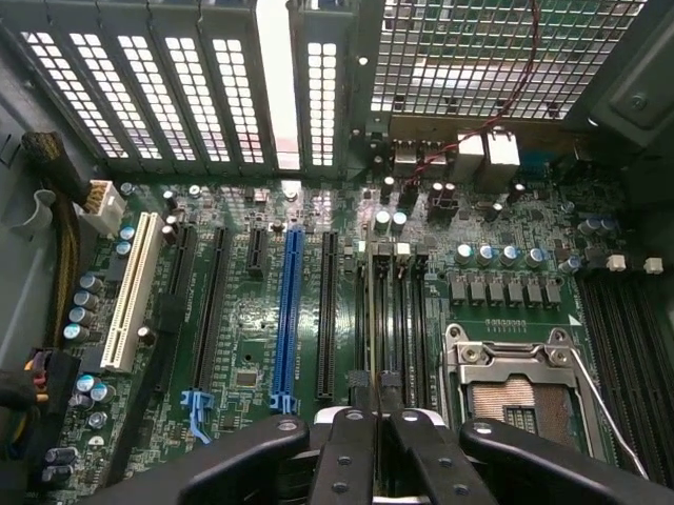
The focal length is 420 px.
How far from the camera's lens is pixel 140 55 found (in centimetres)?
18.3

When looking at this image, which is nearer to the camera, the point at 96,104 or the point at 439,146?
the point at 96,104

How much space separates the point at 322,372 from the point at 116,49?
0.575 feet

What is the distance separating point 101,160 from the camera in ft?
0.819

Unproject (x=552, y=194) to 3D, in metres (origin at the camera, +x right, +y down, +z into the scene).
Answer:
(0.138, -0.041, 0.262)

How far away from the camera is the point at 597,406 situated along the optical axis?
0.204m

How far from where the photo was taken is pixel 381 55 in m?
0.204

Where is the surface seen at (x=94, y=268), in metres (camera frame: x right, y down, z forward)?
(-0.135, 0.006, 0.230)

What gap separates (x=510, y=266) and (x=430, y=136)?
9.1cm

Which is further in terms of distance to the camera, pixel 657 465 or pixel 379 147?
pixel 379 147

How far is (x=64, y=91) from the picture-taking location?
20.2cm

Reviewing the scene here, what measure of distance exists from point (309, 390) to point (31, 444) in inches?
4.75

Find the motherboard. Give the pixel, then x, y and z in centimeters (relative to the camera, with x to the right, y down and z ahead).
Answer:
(242,348), at (-4.8, 4.7, 21.4)

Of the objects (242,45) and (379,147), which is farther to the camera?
(379,147)

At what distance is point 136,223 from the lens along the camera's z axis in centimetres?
24.4

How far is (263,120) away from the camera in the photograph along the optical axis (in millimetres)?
219

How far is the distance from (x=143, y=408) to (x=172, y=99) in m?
0.151

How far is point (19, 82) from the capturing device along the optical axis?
0.188m
